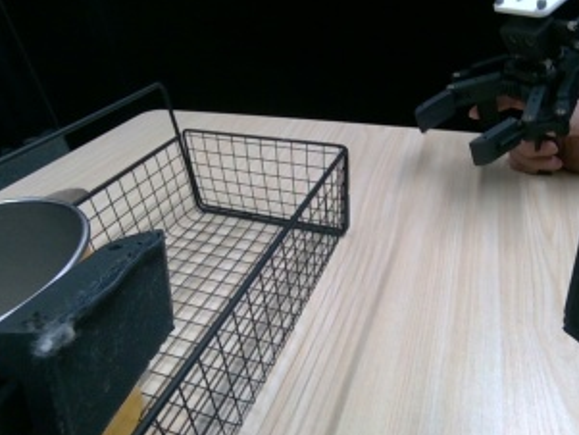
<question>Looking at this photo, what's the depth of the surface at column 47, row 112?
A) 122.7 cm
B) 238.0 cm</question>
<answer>B) 238.0 cm</answer>
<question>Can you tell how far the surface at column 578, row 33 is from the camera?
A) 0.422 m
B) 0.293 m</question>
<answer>B) 0.293 m</answer>
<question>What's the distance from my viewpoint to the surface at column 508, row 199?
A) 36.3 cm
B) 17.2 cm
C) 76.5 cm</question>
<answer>A) 36.3 cm</answer>
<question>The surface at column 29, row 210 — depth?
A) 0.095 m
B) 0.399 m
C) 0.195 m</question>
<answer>C) 0.195 m</answer>
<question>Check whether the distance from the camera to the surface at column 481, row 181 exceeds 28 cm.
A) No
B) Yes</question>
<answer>B) Yes</answer>
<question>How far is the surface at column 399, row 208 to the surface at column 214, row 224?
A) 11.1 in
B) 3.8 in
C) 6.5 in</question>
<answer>C) 6.5 in</answer>
